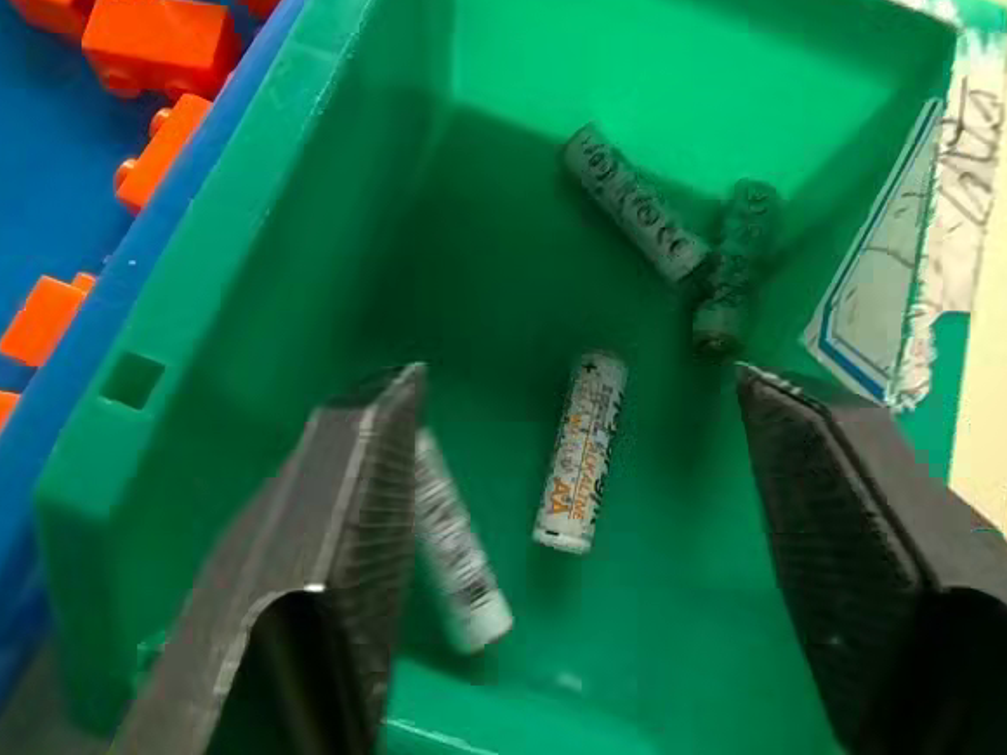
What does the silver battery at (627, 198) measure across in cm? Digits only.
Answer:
1.4
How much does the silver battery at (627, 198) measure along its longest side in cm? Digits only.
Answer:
5.0
